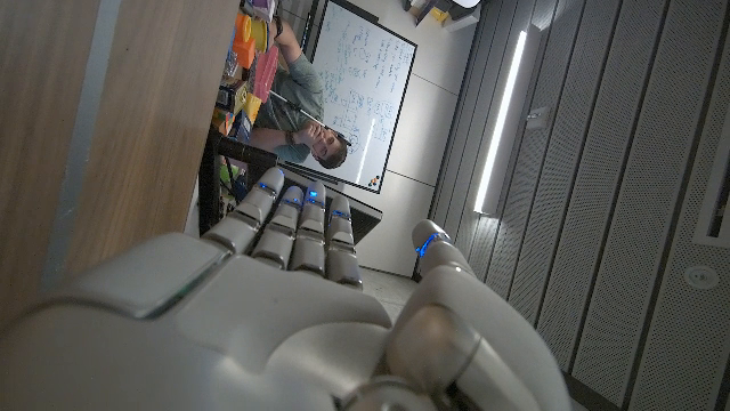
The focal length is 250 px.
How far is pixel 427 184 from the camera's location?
98.38 inches

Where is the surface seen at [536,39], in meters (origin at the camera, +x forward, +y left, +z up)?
(1.760, -1.229, 1.108)

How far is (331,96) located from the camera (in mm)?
1942

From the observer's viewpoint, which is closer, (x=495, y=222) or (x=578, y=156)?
(x=578, y=156)

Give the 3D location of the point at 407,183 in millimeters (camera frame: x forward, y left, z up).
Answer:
(2440, -461, 254)

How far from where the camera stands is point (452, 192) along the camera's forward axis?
2.28 m

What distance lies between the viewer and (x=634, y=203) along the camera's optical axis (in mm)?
1107

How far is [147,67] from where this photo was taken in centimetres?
23.6

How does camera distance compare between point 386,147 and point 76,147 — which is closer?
point 76,147

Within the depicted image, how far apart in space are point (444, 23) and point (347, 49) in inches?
43.95

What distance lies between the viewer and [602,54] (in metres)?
1.37

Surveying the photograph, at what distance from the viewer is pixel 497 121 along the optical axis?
70.60 inches

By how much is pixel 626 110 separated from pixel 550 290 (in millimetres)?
890

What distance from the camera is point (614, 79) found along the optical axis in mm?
1290

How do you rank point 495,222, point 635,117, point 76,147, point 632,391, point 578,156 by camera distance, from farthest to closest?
point 495,222 > point 578,156 > point 635,117 > point 632,391 > point 76,147

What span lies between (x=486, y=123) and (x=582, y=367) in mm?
1616

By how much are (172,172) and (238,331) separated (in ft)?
1.20

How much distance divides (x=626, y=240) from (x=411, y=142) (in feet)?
5.37

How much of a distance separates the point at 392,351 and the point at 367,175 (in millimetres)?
2060

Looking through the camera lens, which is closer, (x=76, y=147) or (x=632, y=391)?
(x=76, y=147)

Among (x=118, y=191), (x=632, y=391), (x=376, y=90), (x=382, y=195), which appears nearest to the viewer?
(x=118, y=191)

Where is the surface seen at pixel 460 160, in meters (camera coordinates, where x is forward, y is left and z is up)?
(2.273, -0.901, 0.426)

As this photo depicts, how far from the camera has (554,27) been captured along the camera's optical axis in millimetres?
1673
